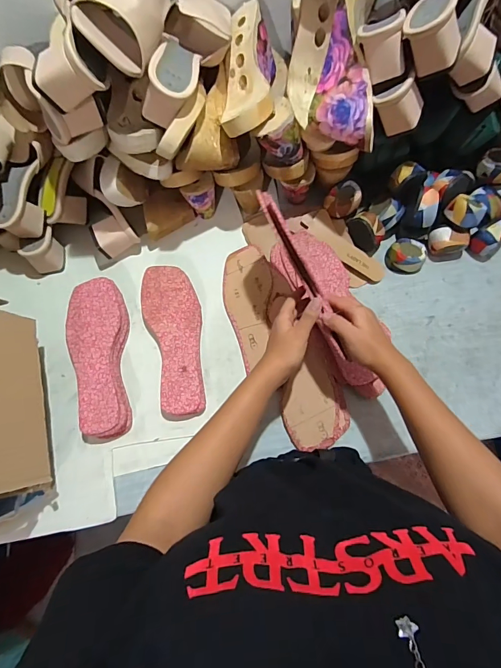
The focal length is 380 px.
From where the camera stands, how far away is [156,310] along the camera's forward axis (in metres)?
0.608

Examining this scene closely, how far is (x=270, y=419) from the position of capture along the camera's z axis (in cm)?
56.7

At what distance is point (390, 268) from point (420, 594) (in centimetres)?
54.0

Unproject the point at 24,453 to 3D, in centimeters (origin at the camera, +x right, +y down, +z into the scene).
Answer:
(-28.0, 14.8, 47.2)

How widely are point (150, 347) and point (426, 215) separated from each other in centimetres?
48.7

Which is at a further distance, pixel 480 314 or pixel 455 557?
pixel 480 314

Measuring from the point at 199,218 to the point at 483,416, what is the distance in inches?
22.42

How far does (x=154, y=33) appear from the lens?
0.442 meters

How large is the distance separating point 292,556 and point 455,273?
0.588 metres

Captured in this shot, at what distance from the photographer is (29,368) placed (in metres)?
0.520

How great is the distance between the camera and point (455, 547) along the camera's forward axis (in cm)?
21.0

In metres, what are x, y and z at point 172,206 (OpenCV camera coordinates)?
(-0.133, -0.218, 0.646)

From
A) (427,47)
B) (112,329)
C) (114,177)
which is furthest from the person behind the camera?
(112,329)

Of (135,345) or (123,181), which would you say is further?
(135,345)

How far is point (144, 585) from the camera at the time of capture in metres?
0.223

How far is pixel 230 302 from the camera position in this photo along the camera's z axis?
628mm

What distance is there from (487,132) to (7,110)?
27.70 inches

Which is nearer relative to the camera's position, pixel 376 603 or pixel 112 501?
pixel 376 603

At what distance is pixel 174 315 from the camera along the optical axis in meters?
0.604

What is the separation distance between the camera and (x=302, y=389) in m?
0.567

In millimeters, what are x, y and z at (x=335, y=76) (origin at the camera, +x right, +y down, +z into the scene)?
(113, -340, 498)

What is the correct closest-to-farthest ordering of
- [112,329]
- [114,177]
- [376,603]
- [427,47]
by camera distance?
[376,603]
[427,47]
[114,177]
[112,329]

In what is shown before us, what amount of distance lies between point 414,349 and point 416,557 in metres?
0.442
